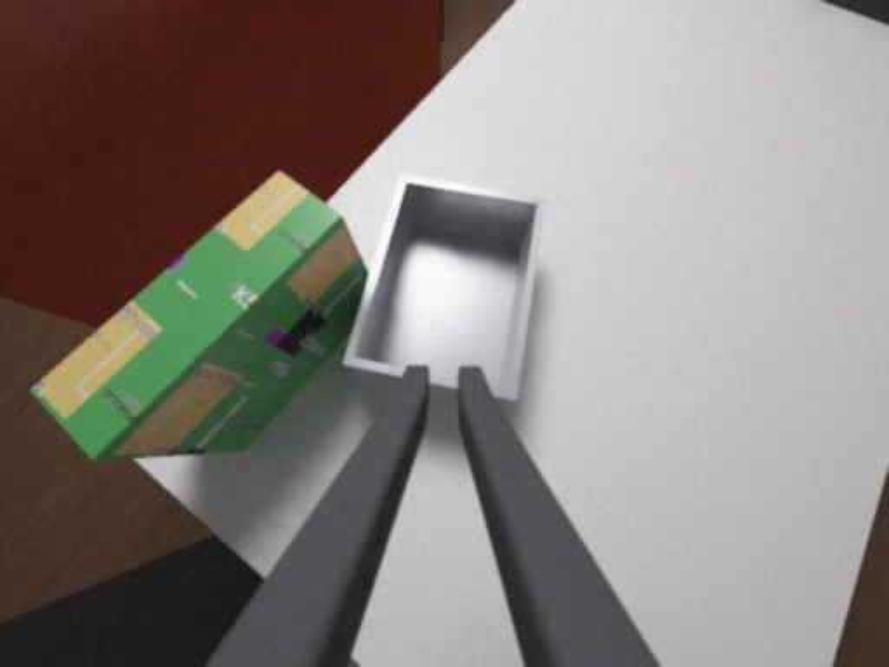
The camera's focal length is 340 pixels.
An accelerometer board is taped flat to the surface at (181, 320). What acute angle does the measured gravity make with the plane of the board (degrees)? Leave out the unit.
90
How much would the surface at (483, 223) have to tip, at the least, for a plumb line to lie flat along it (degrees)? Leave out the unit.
0
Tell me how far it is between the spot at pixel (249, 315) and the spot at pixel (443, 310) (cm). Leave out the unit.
17.8
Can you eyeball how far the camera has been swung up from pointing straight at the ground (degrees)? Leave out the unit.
17
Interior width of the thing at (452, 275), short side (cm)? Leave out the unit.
12.0
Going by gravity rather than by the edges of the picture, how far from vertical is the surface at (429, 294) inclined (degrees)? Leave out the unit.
90
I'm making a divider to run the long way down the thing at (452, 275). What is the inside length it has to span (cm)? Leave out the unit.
16.8
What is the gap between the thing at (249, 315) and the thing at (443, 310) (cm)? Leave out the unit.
0.5
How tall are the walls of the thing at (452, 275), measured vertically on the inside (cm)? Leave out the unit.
6.4
